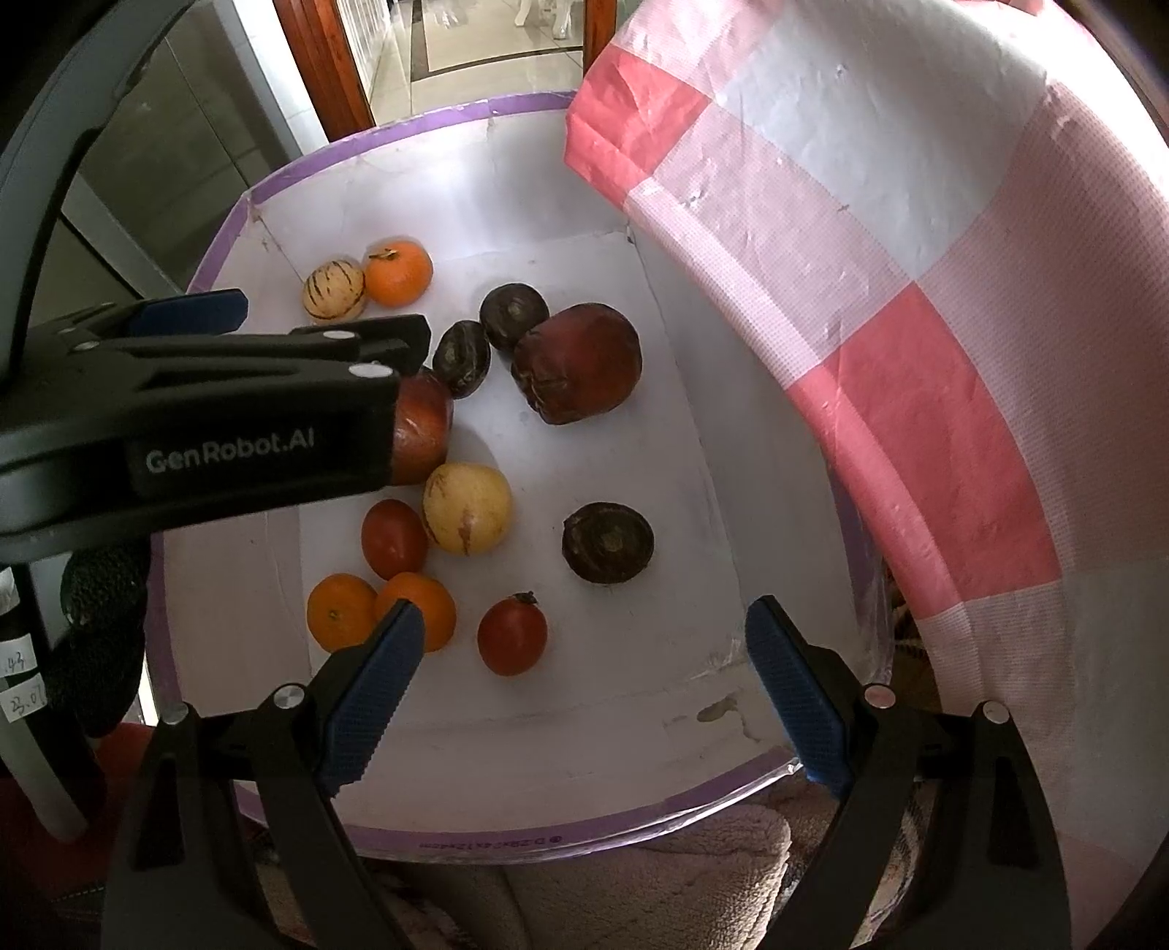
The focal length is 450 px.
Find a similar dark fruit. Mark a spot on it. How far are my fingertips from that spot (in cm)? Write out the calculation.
Where the fingertips would meet: at (590, 609), depth ≈ 12.9 cm
Similar dark fruit: at (606, 546), depth ≈ 20.0 cm
Forward = object depth - fingertip depth = 20.0 - 12.9 = 7.1 cm
Right of the fingertips ≈ 0.8 cm
Down from the fingertips ≈ -0.9 cm
Total distance = sqrt(forward^2 + right^2 + down^2) = sqrt(7.1^2 + 0.8^2 + (-0.9)^2) = 7.2 cm
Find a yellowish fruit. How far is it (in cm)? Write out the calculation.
Pixel: (465, 499)
Edge pixels: (467, 463), (467, 555)
Size in the image = 555 - 463 = 92 px
Real size ≈ 4.0 cm
Depth = focal length * real size / size in the image = 450 * 4.0 / 92 = 19.6 cm
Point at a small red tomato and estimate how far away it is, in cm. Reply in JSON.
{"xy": [513, 631], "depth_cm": 18.9}
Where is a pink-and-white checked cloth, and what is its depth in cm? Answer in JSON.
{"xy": [919, 202], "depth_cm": 4.6}
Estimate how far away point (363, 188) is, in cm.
20.3
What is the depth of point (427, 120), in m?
0.176
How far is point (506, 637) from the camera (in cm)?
18.8
